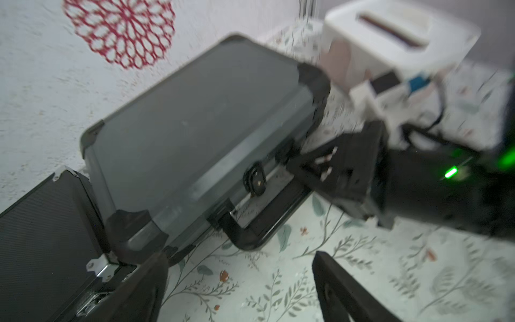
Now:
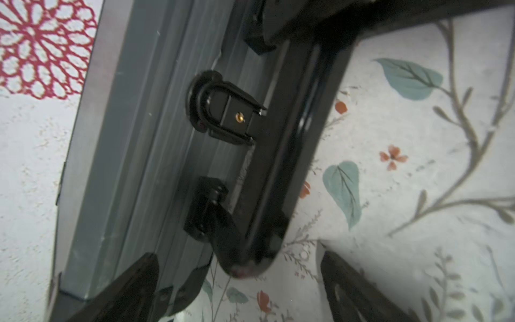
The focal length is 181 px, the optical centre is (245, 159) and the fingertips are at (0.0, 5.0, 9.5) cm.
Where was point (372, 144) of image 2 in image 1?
[299, 223]
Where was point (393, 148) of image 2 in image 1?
[305, 228]
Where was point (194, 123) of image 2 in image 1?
[244, 180]
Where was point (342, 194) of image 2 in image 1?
[282, 237]
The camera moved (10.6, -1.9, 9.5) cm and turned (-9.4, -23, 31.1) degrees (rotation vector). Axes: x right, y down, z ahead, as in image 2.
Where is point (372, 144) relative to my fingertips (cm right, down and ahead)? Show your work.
In image 1: (299, 223)
Lens distortion: small, but non-square pixels can throw off triangulation
Depth ≈ 8.6 cm
Right of the camera = (x - centre x) · depth / focal length = (372 - 245) · 8.6 / 181 = 6.0 cm
Down from the camera = (y - centre y) · depth / focal length = (144 - 159) · 8.6 / 181 = -0.7 cm
Offset = (right, down, depth) - fingertips = (6.0, -0.7, 8.6) - (0.0, 5.0, 9.5) = (6.0, -5.7, -0.9) cm
Is that point where the fingertips would close? no
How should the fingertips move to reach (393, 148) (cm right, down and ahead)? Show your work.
In image 1: (305, 228)
Lens distortion: small, but non-square pixels can throw off triangulation
Depth ≈ 8.1 cm
Right of the camera = (x - centre x) · depth / focal length = (393 - 245) · 8.1 / 181 = 6.6 cm
Down from the camera = (y - centre y) · depth / focal length = (148 - 159) · 8.1 / 181 = -0.5 cm
Offset = (right, down, depth) - fingertips = (6.6, -0.5, 8.1) - (0.0, 5.0, 9.5) = (6.6, -5.5, -1.4) cm
Is that point where the fingertips would close? no
